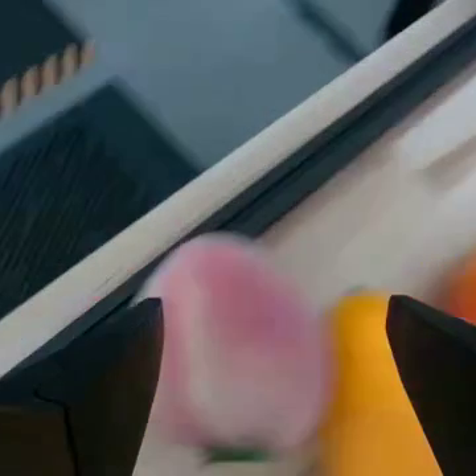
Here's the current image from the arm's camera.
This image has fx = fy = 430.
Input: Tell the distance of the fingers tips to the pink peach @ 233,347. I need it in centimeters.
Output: Around 2.6cm
